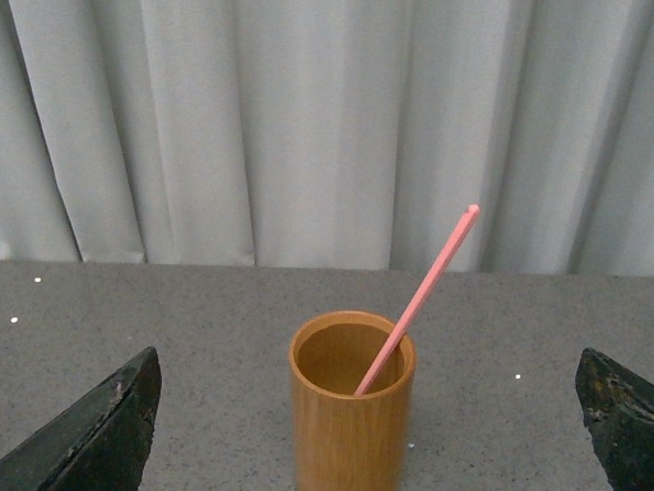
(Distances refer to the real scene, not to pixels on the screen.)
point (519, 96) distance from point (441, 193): 5 inches
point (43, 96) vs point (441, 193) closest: point (43, 96)
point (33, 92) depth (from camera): 20 inches
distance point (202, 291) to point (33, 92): 11 inches
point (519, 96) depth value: 23 inches
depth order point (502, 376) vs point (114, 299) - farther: point (114, 299)
